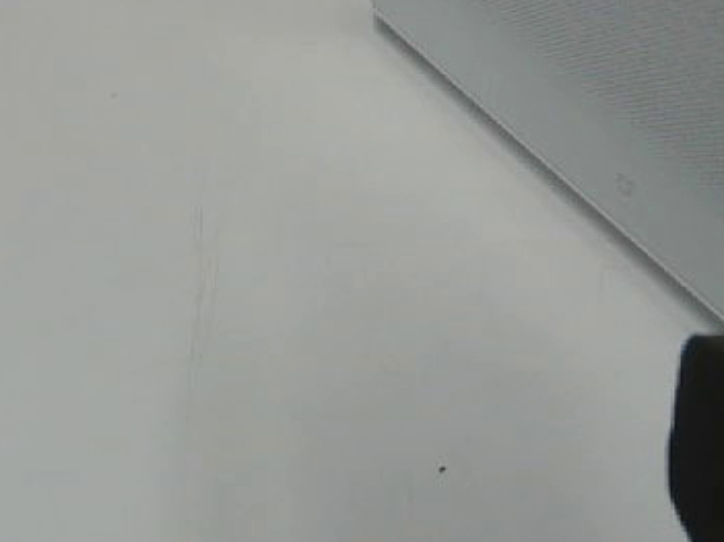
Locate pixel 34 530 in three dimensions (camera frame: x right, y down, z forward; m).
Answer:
(-0.120, 0.094, 0.375)

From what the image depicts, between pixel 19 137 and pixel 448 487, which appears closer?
pixel 448 487

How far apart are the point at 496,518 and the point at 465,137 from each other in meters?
0.191

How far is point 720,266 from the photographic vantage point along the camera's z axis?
0.411 metres

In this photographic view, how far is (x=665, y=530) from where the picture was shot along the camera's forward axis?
38.0 cm

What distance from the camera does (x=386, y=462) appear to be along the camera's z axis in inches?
15.47

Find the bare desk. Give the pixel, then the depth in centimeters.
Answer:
(141, 141), 49.3 centimeters

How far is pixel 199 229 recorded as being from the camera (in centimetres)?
45.9

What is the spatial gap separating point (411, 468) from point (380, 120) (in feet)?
0.607

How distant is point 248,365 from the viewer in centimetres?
41.7

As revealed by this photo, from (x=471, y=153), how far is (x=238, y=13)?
161 mm

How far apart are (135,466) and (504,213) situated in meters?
0.196

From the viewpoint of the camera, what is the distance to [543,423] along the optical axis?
404mm

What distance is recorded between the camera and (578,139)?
445 mm

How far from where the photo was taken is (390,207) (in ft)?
1.538

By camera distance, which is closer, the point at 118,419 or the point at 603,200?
the point at 118,419

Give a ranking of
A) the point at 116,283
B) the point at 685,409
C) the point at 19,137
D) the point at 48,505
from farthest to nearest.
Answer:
the point at 19,137 → the point at 116,283 → the point at 48,505 → the point at 685,409

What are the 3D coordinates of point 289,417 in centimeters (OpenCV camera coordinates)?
(-2.8, 5.7, 40.4)
